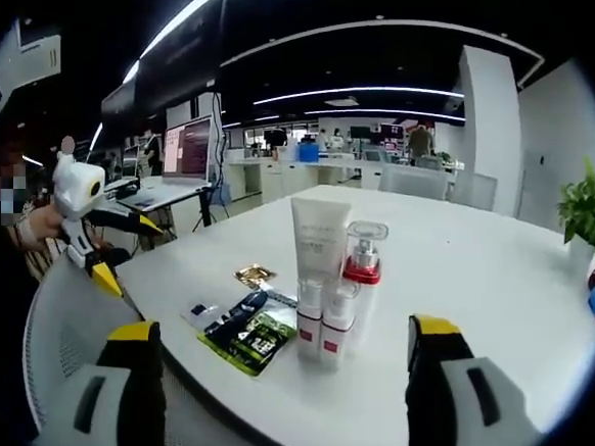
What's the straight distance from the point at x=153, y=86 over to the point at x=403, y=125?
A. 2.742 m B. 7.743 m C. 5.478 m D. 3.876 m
C. 5.478 m
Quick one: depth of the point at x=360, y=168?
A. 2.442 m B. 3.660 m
A. 2.442 m
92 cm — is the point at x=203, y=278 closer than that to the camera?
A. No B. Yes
B. Yes
